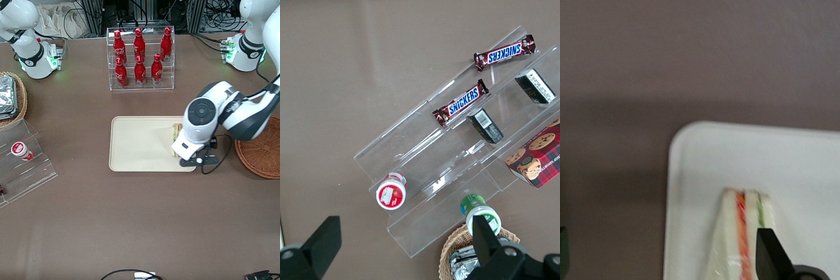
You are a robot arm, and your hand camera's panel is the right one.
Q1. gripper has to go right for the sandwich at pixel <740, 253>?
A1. Yes.

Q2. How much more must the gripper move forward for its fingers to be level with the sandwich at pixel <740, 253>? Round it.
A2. Around 13 cm to go.

